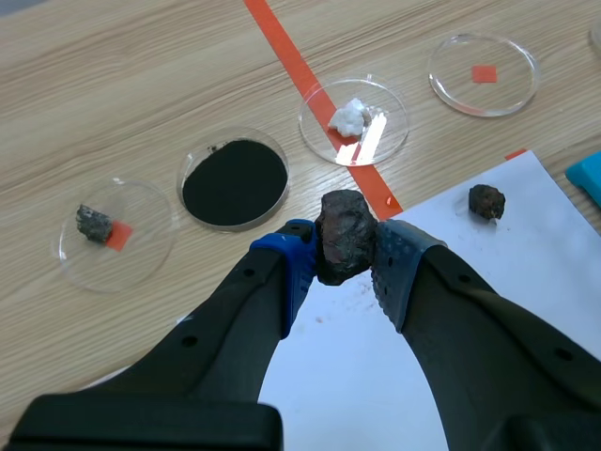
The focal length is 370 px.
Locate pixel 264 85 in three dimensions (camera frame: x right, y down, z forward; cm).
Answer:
(-3.6, -13.4, 33.5)

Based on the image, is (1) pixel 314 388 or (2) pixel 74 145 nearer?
(1) pixel 314 388

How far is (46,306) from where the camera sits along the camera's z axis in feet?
0.866

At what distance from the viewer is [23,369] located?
0.248 meters

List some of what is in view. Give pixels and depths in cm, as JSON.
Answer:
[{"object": "small grey stone", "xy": [91, 223], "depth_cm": 26.5}, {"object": "white paper sheet", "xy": [376, 375], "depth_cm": 23.7}, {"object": "wooden tabletop", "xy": [140, 85], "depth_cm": 34.1}, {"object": "smaller dark pebble", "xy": [487, 199], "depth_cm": 26.0}]

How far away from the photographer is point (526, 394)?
72 millimetres

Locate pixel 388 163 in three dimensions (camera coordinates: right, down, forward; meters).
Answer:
(0.068, -0.056, 0.297)

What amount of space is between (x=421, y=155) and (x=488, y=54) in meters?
0.132

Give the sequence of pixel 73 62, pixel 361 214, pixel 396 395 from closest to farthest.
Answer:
pixel 361 214 → pixel 396 395 → pixel 73 62

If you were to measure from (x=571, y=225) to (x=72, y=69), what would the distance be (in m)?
0.454

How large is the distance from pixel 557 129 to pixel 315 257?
27.7cm

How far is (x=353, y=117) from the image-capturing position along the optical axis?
0.298 m

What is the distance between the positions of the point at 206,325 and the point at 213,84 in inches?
12.08

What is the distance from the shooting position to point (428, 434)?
223 mm

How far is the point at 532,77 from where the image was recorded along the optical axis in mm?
322

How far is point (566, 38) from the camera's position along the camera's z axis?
1.113ft

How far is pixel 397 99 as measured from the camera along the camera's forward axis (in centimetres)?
32.1

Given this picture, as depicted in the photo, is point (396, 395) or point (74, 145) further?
point (74, 145)
